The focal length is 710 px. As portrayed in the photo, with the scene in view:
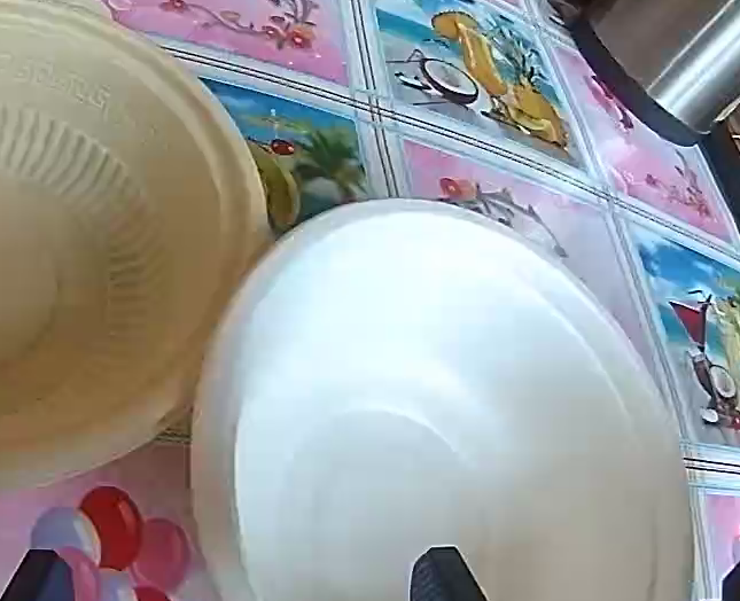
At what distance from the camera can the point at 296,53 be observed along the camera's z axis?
11.52 inches

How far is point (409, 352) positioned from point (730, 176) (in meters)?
0.41

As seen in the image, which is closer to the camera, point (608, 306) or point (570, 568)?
point (570, 568)

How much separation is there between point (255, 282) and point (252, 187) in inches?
1.38

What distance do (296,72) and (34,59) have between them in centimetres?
12.7

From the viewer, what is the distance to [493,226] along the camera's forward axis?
193 millimetres

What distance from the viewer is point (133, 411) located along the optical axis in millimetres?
125

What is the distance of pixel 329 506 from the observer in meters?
0.19

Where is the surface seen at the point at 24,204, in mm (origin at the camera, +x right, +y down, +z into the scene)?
(-98, -30, 187)

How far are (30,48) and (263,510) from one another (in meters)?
0.14

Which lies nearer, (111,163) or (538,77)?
(111,163)

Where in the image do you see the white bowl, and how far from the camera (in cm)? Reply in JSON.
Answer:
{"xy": [436, 453], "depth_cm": 21.6}

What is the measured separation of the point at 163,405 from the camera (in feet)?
0.42

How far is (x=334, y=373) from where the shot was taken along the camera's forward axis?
19.1 centimetres

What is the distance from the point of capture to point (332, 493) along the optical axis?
0.19 metres

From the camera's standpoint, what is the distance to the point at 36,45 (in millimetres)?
175

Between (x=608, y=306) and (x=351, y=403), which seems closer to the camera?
(x=351, y=403)

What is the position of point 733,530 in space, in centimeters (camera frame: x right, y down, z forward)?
(17.4, 9.9, 28.6)
